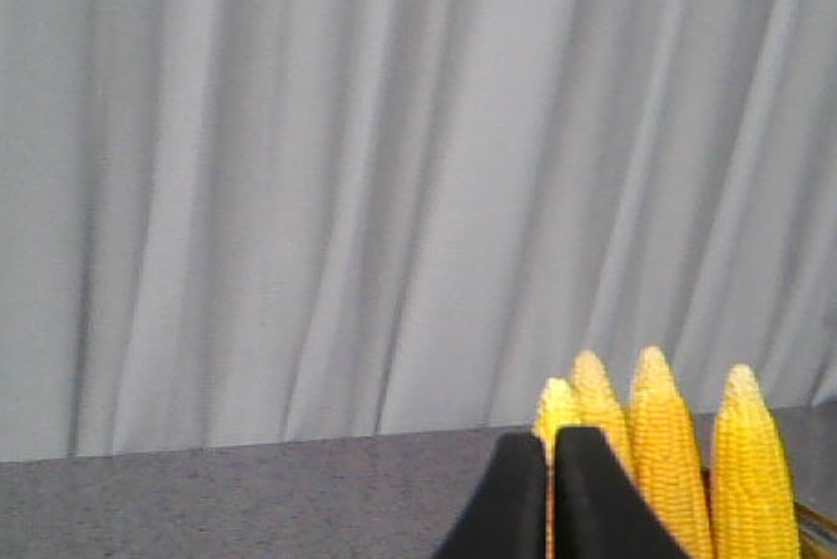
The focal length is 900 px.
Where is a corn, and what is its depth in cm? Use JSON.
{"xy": [755, 525], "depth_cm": 51.6}
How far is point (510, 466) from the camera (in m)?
0.103
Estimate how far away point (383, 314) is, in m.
0.788
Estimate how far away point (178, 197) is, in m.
0.655
